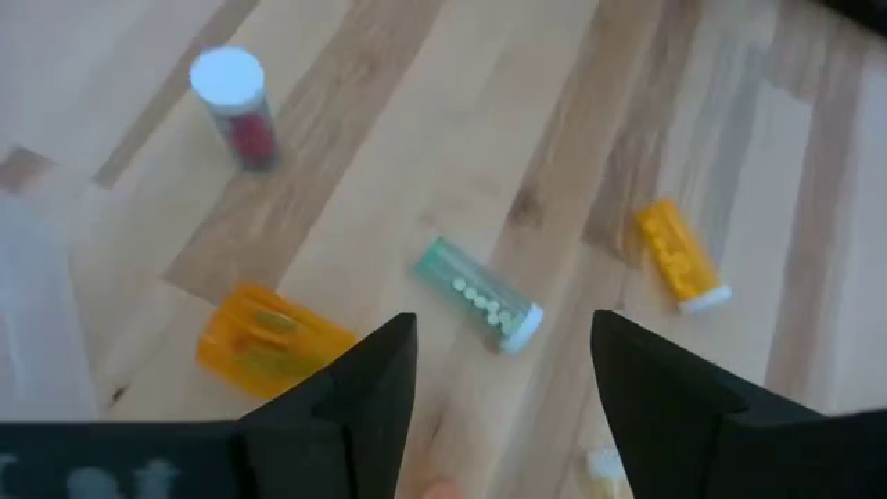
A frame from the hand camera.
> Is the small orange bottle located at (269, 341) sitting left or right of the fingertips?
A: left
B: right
A: left
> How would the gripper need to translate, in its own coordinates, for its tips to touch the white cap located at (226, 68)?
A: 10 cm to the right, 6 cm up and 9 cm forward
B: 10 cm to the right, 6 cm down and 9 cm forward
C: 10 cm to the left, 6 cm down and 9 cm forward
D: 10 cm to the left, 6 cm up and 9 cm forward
D: 10 cm to the left, 6 cm up and 9 cm forward
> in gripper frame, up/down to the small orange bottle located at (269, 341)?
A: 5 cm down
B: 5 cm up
A: 5 cm down
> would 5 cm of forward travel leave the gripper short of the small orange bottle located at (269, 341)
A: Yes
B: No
A: Yes
